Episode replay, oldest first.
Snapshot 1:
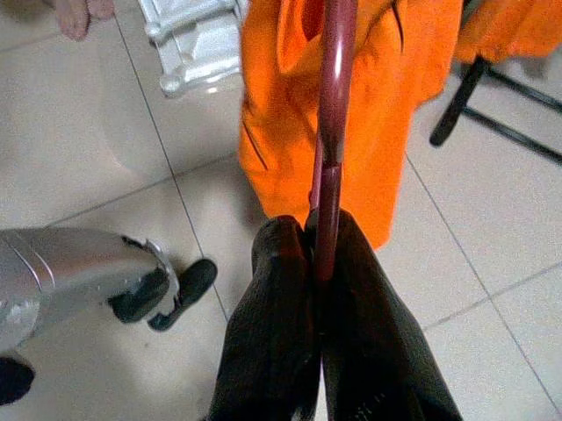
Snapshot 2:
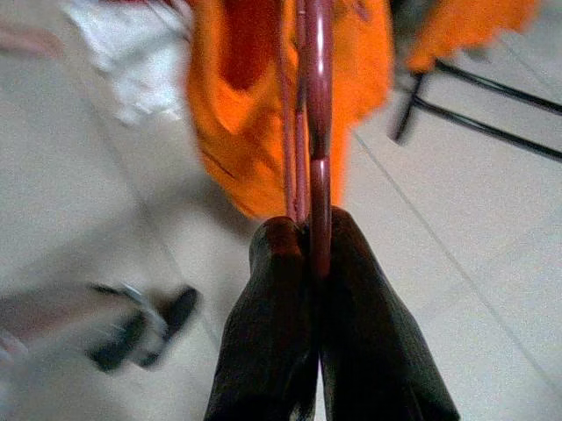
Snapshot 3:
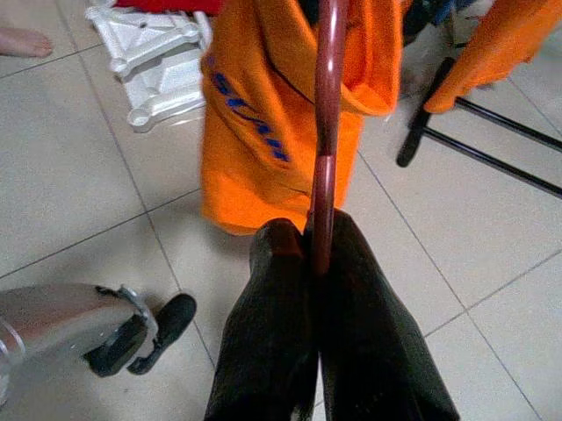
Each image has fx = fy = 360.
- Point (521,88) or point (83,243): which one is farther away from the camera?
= point (521,88)
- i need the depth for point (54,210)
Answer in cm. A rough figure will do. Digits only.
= 84
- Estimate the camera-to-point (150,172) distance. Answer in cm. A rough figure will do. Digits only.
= 89
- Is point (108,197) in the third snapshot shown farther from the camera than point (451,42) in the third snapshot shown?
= no
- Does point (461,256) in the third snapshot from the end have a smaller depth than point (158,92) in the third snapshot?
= yes
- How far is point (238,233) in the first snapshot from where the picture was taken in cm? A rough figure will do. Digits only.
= 81
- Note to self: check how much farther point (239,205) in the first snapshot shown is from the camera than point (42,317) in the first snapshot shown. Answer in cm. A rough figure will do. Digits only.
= 54
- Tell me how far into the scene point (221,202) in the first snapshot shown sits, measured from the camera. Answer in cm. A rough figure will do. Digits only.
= 84
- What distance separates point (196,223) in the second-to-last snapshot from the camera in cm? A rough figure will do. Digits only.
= 84
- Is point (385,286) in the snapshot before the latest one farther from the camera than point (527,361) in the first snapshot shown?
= no
